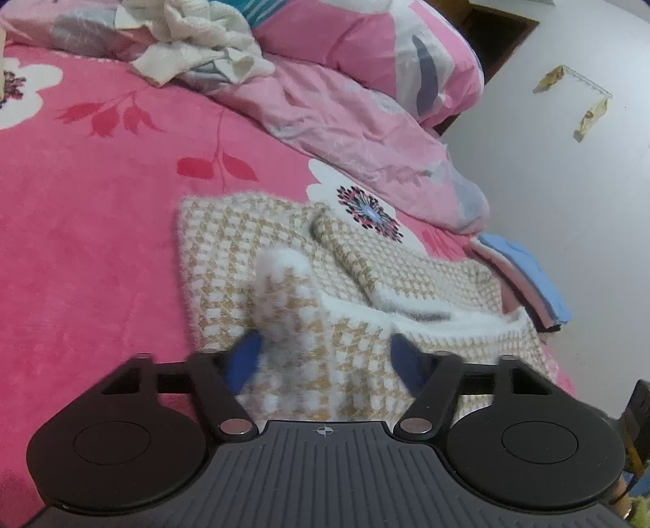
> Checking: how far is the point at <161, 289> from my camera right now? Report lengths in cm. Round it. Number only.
17
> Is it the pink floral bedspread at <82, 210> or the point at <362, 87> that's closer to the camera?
pink floral bedspread at <82, 210>
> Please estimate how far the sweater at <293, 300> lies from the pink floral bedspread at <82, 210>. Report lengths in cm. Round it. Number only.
16
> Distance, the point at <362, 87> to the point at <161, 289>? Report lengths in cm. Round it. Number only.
64
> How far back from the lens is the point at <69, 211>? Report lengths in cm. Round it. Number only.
15
